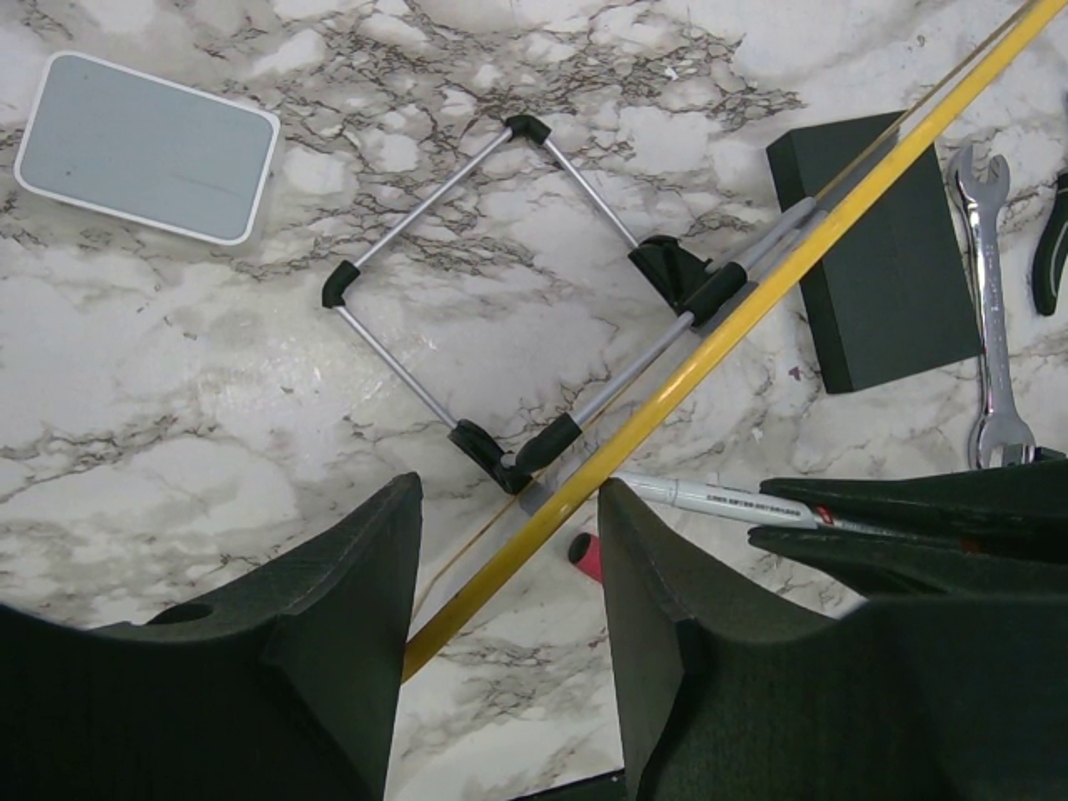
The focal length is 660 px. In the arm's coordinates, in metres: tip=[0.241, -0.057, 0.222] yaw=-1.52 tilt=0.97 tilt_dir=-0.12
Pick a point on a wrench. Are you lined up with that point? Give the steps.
Wrench: pixel (998, 429)
Spot straight below the gripper: (437, 471)
Error right in the picture ≈ 0.368 m
Error up in the picture ≈ 0.023 m
Picture right, in the arm's axes = (cos(yaw), sin(yaw)) = (cos(-1.52), sin(-1.52)) = (0.051, -0.999)
Picture up, in the arm's axes = (-sin(yaw), cos(yaw)) = (0.999, 0.051)
Move = error right × picture right + error up × picture up = 0.368 × (0.051, -0.999) + 0.023 × (0.999, 0.051) = (0.042, -0.366) m
New position = tip + move = (0.241, -0.057) + (0.042, -0.366) = (0.283, -0.423) m
Length of the move = √(0.042² + (-0.366)²) = 0.368 m
Lined up (within 0.02 m)? 0.368 ≥ 0.02, so no
